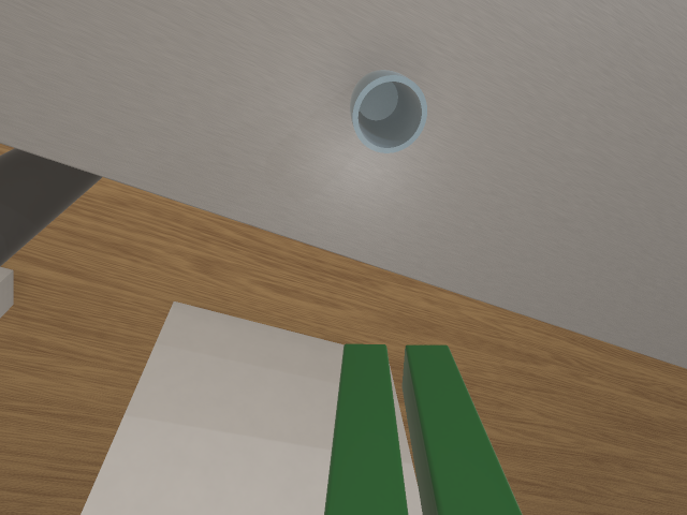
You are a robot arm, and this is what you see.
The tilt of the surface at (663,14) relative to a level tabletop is 0 deg.
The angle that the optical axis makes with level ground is 56 deg.
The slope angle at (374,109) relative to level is 0 deg.
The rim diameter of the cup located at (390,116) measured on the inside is 0.04 m.
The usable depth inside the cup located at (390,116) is 0.05 m.
